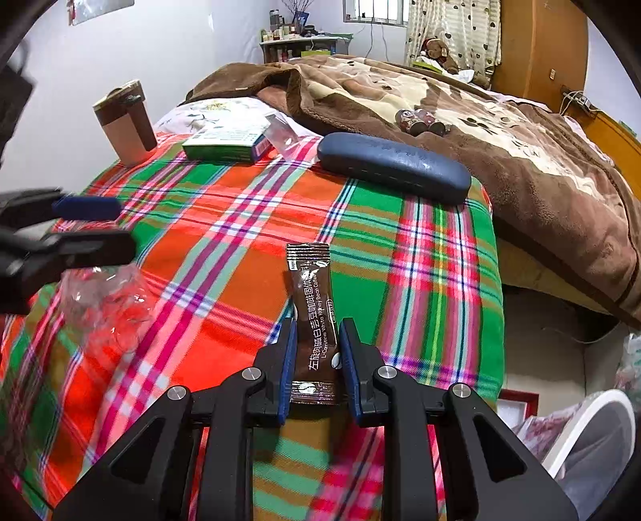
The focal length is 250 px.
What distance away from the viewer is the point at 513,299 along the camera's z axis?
24.56 inches

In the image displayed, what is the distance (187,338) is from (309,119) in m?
0.460

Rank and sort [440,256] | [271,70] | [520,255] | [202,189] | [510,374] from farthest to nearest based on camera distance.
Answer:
1. [271,70]
2. [510,374]
3. [520,255]
4. [202,189]
5. [440,256]

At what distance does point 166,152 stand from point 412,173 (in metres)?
0.343

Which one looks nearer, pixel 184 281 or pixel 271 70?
pixel 184 281

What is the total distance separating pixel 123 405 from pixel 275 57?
8.167 ft

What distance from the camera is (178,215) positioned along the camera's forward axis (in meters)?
0.196

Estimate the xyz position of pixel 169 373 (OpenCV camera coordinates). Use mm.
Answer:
(-82, 61, 113)

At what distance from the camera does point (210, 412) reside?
0.062m

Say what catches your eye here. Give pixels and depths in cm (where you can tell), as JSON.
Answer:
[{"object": "brown coffee sachet", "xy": [315, 316], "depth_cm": 11.9}, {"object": "white bin", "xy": [593, 448]}, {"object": "plaid tablecloth", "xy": [224, 224], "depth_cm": 18.3}]

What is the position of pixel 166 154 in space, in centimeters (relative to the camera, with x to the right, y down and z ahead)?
(-21.9, -16.6, 29.3)

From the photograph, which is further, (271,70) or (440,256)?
(271,70)

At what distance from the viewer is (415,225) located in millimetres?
173

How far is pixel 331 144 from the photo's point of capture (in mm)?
215

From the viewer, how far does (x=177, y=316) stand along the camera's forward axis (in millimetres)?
136

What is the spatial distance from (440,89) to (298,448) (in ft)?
3.774

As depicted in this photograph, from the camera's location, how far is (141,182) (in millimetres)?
248

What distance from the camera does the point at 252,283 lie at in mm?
148
